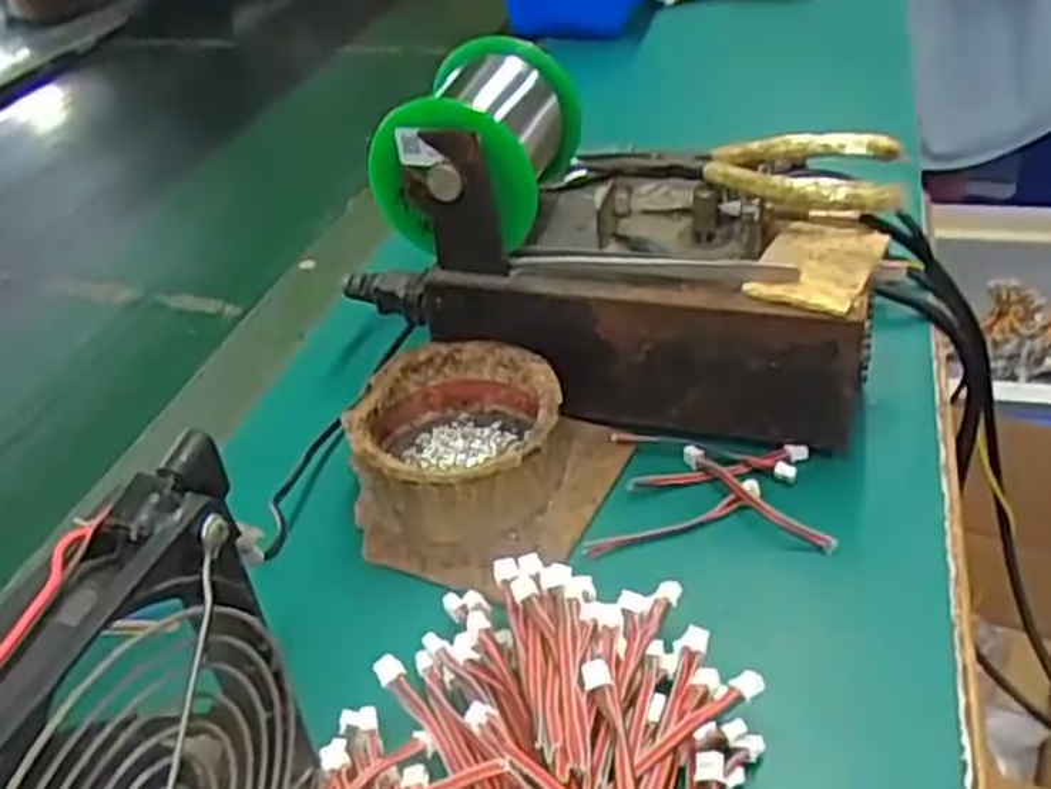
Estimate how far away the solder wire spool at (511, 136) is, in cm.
40.8
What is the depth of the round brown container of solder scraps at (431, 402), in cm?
39.0
